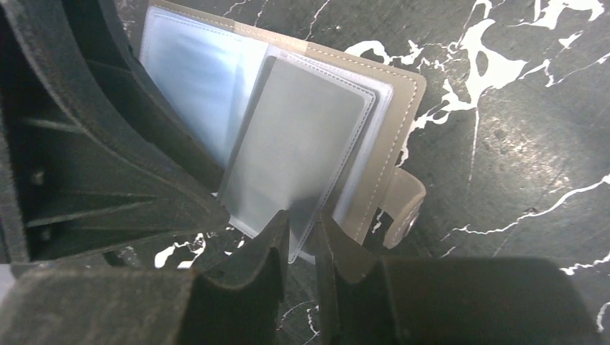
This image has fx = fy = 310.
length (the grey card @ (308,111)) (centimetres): 9.4
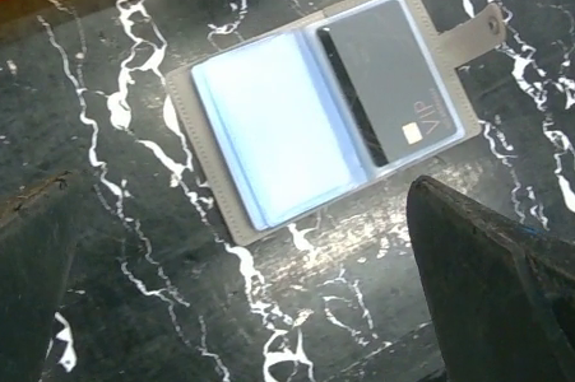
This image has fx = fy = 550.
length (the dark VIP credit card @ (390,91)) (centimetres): 8.7
